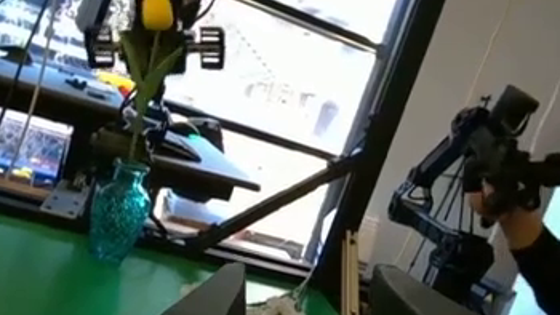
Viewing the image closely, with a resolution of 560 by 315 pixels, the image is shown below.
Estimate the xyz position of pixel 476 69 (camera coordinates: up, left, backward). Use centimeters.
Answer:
(55.8, -125.1, -340.3)

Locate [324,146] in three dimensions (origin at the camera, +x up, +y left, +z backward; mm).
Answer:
(74, -305, -3679)

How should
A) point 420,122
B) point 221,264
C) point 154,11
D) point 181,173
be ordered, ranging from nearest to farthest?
point 154,11, point 221,264, point 181,173, point 420,122

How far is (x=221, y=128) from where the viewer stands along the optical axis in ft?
11.742

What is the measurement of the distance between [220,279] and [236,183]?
1.014 meters

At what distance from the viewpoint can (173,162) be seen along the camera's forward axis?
1.066 m

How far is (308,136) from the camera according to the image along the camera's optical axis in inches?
143.67

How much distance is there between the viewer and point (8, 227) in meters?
0.680

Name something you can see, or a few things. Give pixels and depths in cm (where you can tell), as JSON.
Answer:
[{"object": "yellow flower", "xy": [159, 11], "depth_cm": 64.5}, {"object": "teal glass vase", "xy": [119, 215]}]

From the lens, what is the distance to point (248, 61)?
355.5 centimetres

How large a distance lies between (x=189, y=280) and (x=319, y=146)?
2.985m

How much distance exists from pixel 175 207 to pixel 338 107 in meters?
2.737

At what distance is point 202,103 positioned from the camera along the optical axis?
140.60 inches

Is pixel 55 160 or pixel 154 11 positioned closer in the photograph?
pixel 154 11

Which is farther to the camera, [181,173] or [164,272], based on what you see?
[181,173]

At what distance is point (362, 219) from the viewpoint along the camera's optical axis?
0.880 m

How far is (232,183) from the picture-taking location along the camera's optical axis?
1.102 meters

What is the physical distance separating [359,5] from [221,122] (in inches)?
47.95
